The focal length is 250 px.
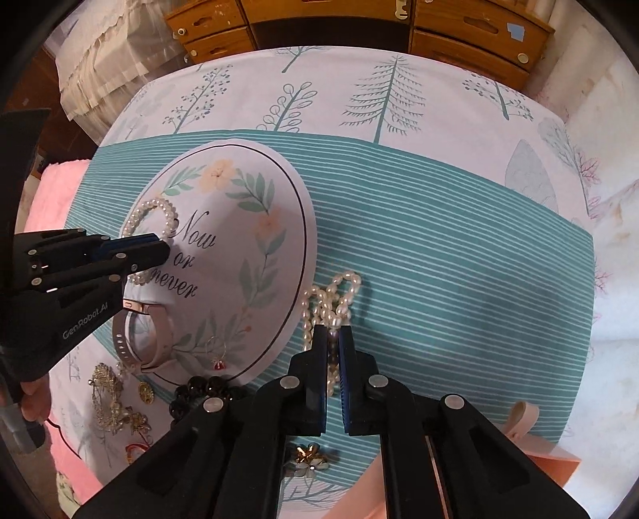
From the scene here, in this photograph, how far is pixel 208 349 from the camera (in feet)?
0.418

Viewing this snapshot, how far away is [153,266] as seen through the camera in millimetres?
134

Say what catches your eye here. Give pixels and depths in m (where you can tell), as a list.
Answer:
- gold brooch (106, 395)
- black bead bracelet (203, 389)
- flower brooch (307, 458): 0.108 m
- small earring (217, 355): 0.126 m
- peach box (550, 475)
- bunched rice-pearl strand (331, 303)

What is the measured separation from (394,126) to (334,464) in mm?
218

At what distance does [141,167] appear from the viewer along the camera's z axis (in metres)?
0.171

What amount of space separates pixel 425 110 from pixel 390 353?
17.3 centimetres

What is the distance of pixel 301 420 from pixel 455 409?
49 mm

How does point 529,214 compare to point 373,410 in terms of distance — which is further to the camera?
point 529,214

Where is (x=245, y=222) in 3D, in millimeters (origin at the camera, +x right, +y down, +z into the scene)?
(-52, -31, 141)

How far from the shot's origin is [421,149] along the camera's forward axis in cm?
13.9

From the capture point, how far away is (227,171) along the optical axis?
0.496 feet

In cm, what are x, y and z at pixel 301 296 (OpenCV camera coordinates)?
(-1.5, 1.1, 12.8)

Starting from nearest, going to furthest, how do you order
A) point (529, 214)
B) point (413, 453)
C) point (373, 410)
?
point (413, 453) < point (373, 410) < point (529, 214)

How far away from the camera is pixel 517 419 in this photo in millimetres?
92

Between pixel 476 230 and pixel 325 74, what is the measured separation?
0.602 feet

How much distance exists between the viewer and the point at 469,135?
13.8 centimetres

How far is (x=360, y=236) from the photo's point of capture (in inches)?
5.15

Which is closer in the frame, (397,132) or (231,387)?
(231,387)
